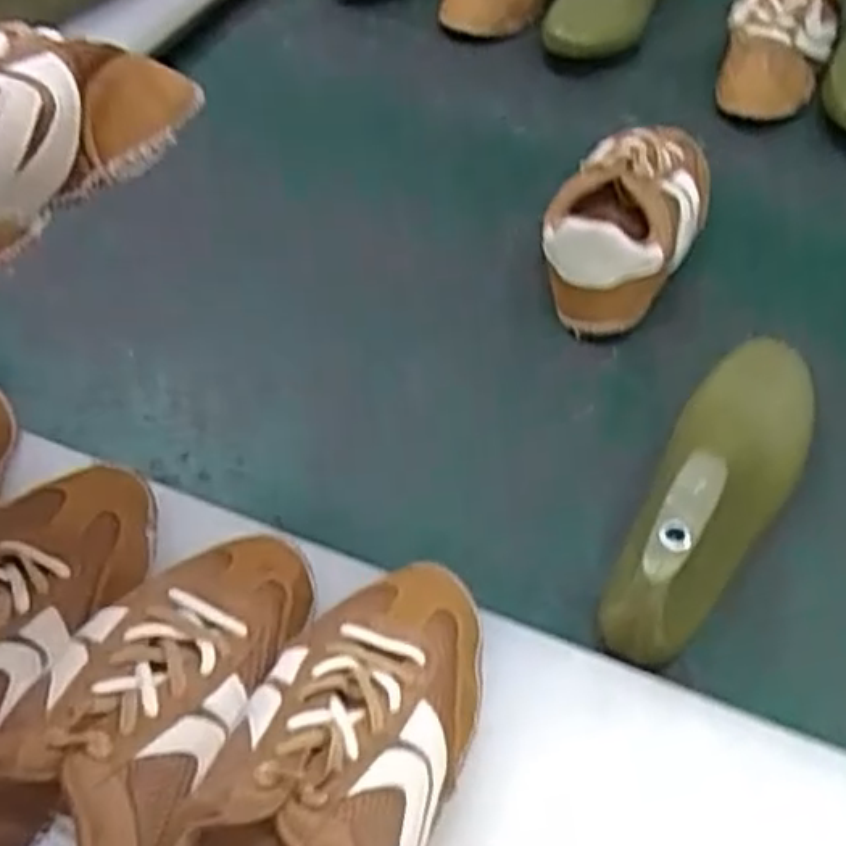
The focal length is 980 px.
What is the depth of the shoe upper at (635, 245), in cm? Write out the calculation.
Endpoints: (692, 137), (562, 324)
Real size ~ 16.7 cm
Size in the image = sqrt((692 - 562)**2 + (324 - 137)**2) = 228 px
Distance from the camera = focal length * real size / size in the image = 980 * 16.7 / 228 = 71.8 cm
